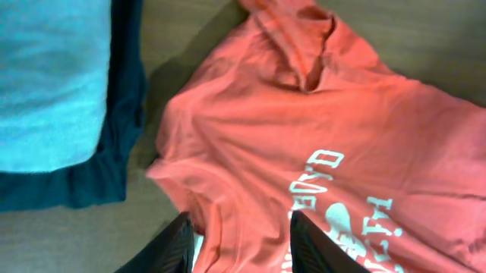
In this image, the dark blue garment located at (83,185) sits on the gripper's left.
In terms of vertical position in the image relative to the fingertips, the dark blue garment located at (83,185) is further up.
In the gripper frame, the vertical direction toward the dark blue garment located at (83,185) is down.
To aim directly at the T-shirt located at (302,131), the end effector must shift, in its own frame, down.
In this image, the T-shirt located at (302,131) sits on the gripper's right.
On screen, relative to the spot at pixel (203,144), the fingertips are lower.
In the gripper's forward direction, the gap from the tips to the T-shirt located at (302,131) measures 170 mm.
